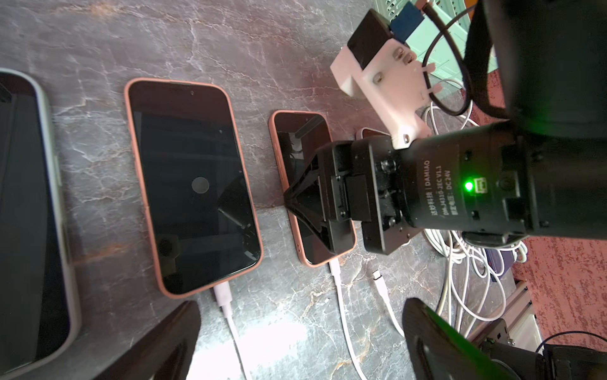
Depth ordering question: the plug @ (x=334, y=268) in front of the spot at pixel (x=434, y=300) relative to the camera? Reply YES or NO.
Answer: YES
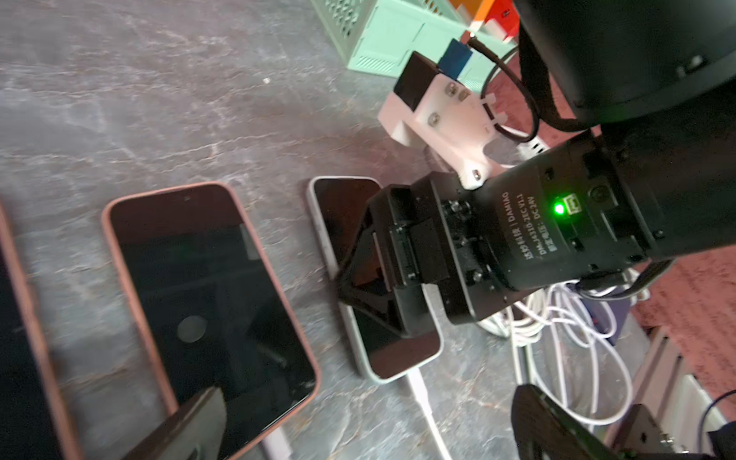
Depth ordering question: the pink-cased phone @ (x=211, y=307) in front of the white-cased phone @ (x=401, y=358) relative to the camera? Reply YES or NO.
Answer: YES
